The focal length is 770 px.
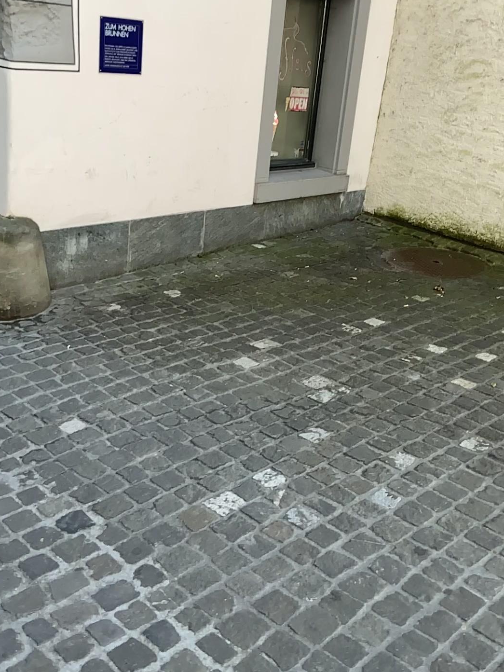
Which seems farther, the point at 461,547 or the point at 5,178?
the point at 5,178

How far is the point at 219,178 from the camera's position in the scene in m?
4.90

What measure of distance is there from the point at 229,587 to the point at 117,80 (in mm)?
2941

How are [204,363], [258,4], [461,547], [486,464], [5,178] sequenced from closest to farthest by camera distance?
1. [461,547]
2. [486,464]
3. [204,363]
4. [5,178]
5. [258,4]

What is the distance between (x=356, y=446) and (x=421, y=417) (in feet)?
1.23

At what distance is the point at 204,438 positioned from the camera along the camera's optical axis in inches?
110

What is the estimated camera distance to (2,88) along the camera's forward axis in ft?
12.3

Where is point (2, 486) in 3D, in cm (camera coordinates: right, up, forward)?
(-79, -47, 250)

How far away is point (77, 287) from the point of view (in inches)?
169

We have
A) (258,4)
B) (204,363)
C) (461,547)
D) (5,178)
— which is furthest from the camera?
(258,4)

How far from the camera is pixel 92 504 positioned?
2411mm

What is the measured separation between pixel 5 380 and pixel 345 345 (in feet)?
5.07

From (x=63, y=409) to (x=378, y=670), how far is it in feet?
5.32

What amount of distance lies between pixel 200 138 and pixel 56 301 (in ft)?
4.53

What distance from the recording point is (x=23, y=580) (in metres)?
2.08

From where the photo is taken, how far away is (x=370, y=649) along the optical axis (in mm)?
1878

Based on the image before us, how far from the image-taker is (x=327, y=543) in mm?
2250

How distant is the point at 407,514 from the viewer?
239cm

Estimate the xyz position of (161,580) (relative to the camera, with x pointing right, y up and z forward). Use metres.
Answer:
(-0.24, -0.65, 2.09)

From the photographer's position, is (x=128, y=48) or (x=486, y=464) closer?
(x=486, y=464)

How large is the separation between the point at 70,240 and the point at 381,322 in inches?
69.4

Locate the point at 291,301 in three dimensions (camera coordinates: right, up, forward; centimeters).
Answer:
(22, 19, 426)

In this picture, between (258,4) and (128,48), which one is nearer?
(128,48)
